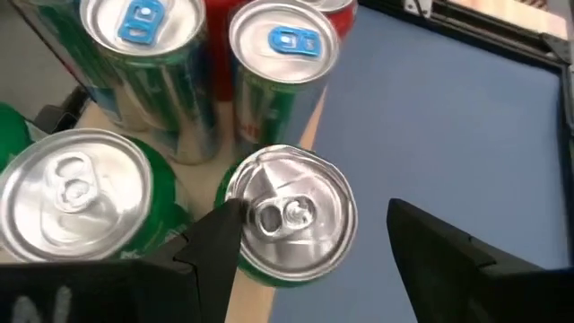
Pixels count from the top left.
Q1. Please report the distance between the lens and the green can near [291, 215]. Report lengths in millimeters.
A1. 105

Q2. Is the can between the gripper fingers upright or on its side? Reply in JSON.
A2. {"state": "upright"}

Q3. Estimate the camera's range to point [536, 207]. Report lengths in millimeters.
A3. 449

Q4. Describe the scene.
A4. Several drink cans, mostly green with silver tops, stand together on the left, with some red ones behind them. Two of the cans have blue pull tabs. Dark gripper fingers reach in from the bottom edge, and a flat blue-grey surface fills the right side.

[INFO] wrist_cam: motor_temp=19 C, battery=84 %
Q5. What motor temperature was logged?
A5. 19 C

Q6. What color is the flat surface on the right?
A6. Blue-grey

